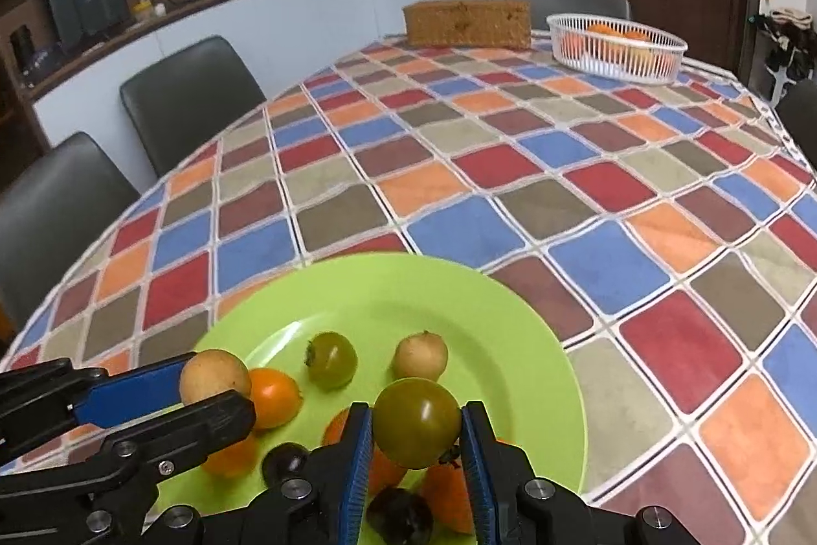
Question: To protect a centred gripper from the white basket near x=645, y=62, on which side should a bumper pad go, left or right?
Answer: Right.

Question: To look directly at the white basket near x=645, y=62, should a person sharing the camera's viewpoint turn right or left?
Answer: Right.

